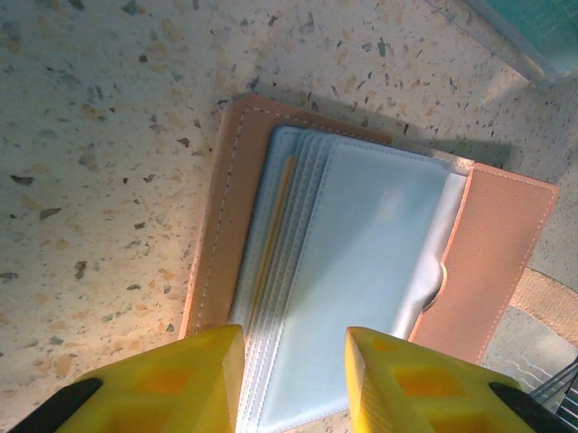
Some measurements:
Please determine whether pixel (215, 308) is closer to the camera than pixel (50, 172). (Y/N) N
How much deeper does pixel (321, 420) sit in the image than the card holder @ (361, 262) (millimetres)? Approximately 50 mm.
In this image, which is closer: pixel (93, 92) or the orange-edged card @ (274, 235)? The nearer one is pixel (93, 92).
How far back from the lens is pixel (36, 106) (millimetres)? Depth: 62 mm.
Work out how far pixel (186, 339) is from the camera's viewpoint. Measure in millimetres. Close to 80 mm.
Please report the distance between the lens and pixel (18, 109). Measure in millimetres. Around 60 mm.
